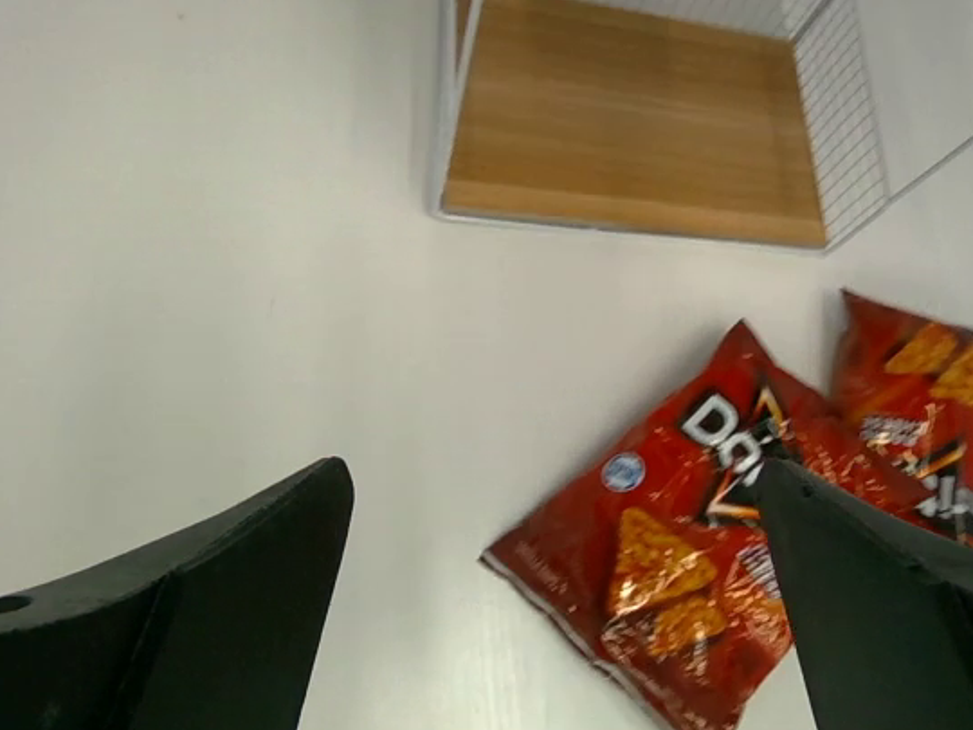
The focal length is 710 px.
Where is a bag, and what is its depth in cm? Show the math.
Pixel: (647, 563)
Edge pixels: (595, 663), (828, 412)
Span in pixels = sqrt((828 - 595)**2 + (663 - 412)**2) = 342 px
Physical span ~ 20.5 cm
Distance from the camera = focal length * physical span / span in pixels = 710 * 20.5 / 342 = 42.6 cm
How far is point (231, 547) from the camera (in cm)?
9.5
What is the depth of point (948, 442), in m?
0.448
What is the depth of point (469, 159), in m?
0.466
